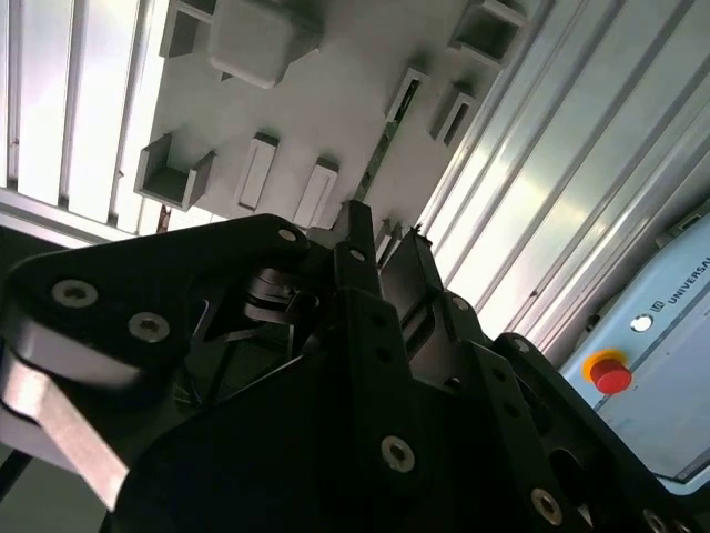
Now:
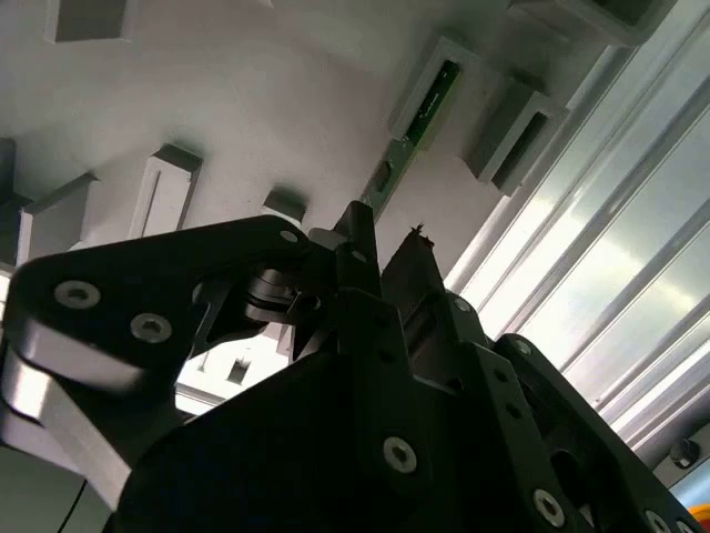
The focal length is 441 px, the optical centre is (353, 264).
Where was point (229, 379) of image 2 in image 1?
hidden
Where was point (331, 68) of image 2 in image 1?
[351, 85]
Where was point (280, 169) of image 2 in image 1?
[324, 143]
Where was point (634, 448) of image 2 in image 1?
[563, 327]
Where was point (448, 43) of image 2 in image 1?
[413, 71]
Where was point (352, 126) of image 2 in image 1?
[364, 116]
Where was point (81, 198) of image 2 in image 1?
[209, 166]
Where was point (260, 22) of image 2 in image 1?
[313, 63]
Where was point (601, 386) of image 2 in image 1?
[535, 281]
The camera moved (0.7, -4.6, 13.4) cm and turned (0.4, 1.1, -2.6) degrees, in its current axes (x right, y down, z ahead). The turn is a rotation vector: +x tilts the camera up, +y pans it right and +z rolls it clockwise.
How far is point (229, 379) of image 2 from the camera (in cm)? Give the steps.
Same point in image 1: hidden, so can't triangulate
Depth by eye ≈ 25.8 cm
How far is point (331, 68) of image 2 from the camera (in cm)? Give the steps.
Same point in image 1: (351, 85)
Lens distortion: small
Corrected for the turn = (351, 85) rotated by (-0.4, -1.1, 2.6) degrees = (351, 88)
Shift in x = 351 - 331 = 20 px
Pixels from centre = 351 - 353 = -2 px
Depth = (focal length · move right - pixels from centre · move ahead) / shift = (441 · 0.7 - (-2) · 13.4) / 20 = (308.7 - (-26.8)) / 20 = 335.5 / 20 = 16.8 cm
